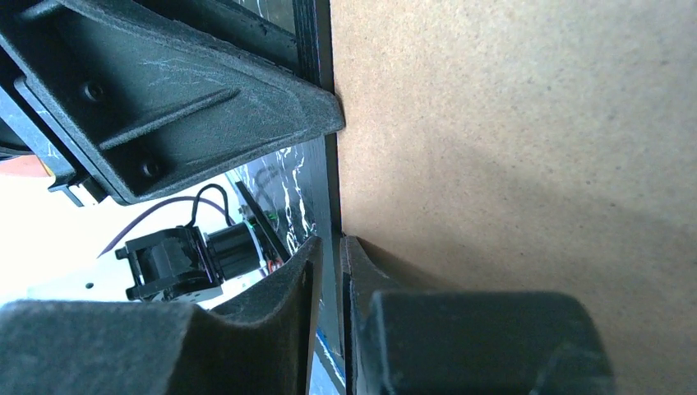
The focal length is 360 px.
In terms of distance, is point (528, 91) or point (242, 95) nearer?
point (528, 91)

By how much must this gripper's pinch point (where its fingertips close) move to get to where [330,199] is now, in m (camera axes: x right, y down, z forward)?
(-0.001, -0.018, 0.021)

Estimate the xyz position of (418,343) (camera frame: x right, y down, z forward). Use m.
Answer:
(0.006, 0.012, 0.031)

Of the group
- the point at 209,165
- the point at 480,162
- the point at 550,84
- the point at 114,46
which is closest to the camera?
the point at 550,84

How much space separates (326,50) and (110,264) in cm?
35.6

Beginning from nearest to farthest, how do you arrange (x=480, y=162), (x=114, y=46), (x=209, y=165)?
1. (x=480, y=162)
2. (x=114, y=46)
3. (x=209, y=165)

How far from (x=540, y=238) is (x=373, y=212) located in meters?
0.076

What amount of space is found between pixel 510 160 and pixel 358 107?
0.063 meters

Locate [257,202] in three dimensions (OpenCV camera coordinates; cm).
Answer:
(-10.6, 0.2, 41.4)

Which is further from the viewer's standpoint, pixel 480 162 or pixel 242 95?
pixel 242 95

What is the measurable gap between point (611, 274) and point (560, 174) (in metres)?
0.022

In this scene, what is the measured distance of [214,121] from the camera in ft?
0.421

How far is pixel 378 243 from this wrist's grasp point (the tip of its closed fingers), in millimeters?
21

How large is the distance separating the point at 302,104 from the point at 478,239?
2.84 inches

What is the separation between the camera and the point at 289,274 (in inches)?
3.83

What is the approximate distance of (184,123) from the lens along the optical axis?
0.129m

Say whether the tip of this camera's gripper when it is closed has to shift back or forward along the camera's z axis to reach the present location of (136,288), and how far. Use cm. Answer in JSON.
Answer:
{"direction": "forward", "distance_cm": 20.8}

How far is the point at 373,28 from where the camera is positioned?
10.6 cm

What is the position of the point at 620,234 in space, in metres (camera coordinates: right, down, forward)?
(0.050, 0.006, 0.065)

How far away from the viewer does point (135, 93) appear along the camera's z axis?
0.122 metres

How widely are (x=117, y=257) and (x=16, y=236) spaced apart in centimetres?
46.9

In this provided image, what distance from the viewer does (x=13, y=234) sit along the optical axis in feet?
2.129

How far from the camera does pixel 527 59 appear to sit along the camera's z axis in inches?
2.74

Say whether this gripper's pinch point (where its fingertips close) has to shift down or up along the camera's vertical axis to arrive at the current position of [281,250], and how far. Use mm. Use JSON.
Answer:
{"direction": "down", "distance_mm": 36}

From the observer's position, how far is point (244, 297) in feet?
0.270

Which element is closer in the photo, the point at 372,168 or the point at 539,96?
the point at 539,96

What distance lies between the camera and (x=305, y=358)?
3.95 inches
